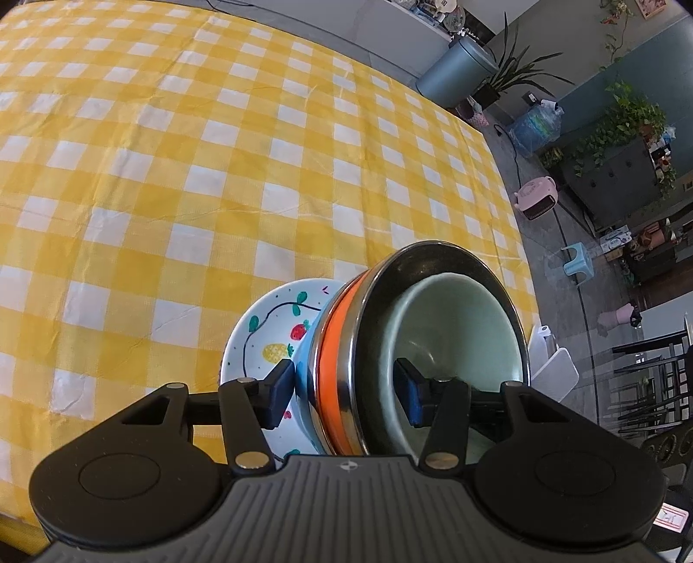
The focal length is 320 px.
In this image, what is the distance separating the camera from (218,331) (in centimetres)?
19.7

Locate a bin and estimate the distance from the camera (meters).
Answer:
(458, 69), 1.230 meters

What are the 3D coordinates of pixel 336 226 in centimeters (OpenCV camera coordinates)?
(-1.0, -5.5, 27.8)

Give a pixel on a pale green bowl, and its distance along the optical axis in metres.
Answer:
(458, 328), 0.164 metres

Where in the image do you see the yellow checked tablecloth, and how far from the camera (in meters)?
[174,173], 0.213 meters

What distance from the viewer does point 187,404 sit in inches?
3.23

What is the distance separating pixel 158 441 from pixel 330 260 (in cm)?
21.4

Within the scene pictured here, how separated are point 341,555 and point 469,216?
1.408 ft

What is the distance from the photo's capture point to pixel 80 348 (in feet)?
0.472

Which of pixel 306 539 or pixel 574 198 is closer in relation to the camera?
pixel 306 539

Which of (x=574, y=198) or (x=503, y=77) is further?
(x=574, y=198)

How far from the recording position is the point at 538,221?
163.5cm

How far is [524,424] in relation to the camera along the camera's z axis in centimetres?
6.7

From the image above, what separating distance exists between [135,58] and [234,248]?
25.8 cm

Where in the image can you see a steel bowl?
[377,280]

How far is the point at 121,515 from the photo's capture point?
0.035m

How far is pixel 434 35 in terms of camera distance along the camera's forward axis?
121.2cm

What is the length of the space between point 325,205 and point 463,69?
148.0 centimetres

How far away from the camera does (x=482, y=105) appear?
5.357 feet

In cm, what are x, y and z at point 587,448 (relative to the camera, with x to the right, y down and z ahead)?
(5.5, 3.6, 5.2)

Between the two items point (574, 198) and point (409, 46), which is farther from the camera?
point (574, 198)
